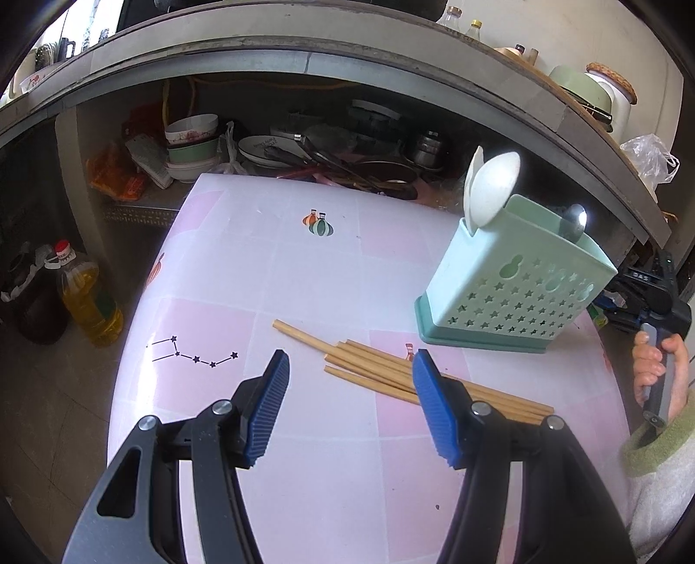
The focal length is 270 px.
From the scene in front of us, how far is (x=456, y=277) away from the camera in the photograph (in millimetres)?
197

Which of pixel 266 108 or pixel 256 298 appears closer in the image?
pixel 256 298

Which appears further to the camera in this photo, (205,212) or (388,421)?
(205,212)

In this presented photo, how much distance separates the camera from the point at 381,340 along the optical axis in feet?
0.748

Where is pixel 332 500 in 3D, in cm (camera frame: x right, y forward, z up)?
(-1.0, 13.1, -13.1)

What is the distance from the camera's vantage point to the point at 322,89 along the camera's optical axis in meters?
0.589

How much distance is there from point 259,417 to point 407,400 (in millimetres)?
143

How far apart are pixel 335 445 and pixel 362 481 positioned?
0.031 meters

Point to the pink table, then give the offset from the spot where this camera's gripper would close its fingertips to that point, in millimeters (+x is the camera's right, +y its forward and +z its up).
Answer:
(261, 268), offset (-84, 119, 58)

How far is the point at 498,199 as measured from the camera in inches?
5.25

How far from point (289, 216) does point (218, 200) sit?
0.105 m

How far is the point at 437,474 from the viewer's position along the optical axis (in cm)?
15.3

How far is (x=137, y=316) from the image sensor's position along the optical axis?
19.0 centimetres

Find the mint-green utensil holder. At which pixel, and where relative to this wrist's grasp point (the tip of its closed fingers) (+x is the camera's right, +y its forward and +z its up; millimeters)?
[513, 294], offset (138, 62, 33)

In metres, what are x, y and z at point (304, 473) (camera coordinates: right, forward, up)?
(-0.028, 0.140, -0.115)

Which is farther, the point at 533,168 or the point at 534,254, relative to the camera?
the point at 533,168

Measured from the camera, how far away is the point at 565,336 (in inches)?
11.48

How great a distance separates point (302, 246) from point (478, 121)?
0.322m

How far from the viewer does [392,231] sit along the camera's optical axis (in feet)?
1.141

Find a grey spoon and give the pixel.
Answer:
(574, 220)
